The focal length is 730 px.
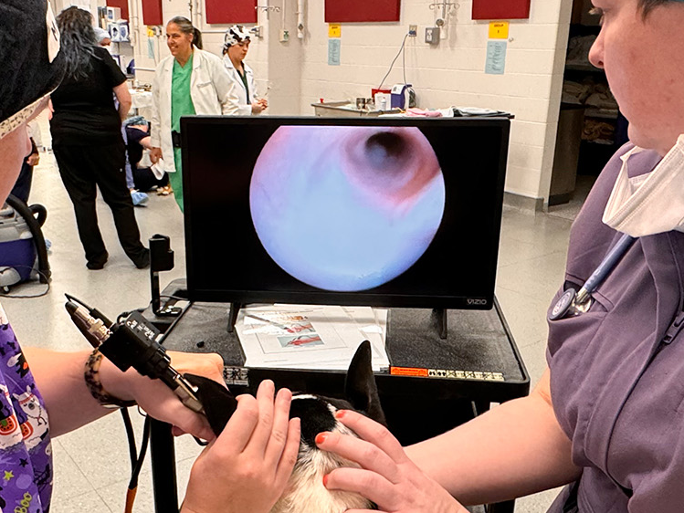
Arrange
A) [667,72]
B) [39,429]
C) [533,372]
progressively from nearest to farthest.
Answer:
[667,72], [39,429], [533,372]

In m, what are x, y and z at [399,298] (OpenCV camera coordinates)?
(0.12, 0.09, 1.61)

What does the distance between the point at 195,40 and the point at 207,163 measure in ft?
12.9

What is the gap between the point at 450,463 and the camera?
121 centimetres

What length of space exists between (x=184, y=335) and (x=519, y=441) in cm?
77

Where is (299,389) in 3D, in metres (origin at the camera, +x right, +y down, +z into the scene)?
(-0.09, 0.27, 1.47)

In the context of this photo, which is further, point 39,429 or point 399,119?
point 399,119

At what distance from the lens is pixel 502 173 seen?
58.8 inches

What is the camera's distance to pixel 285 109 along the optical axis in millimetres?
7872

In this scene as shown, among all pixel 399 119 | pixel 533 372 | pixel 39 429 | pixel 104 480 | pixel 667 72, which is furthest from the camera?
pixel 533 372

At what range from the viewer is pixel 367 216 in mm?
1570

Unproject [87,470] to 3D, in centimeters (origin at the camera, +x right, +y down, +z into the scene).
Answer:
(-83, 70, 232)

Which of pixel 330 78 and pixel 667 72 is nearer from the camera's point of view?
pixel 667 72

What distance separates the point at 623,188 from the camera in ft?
3.49

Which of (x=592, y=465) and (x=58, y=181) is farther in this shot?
(x=58, y=181)

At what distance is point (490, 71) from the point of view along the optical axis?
589 cm

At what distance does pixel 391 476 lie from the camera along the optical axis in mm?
988

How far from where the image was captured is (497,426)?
1242 millimetres

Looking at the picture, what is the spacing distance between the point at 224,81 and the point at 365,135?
3787 mm

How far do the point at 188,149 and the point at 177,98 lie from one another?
12.3 ft

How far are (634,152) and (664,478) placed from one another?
0.49 m

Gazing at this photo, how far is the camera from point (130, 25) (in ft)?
33.0

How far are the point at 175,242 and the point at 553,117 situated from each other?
2974 millimetres
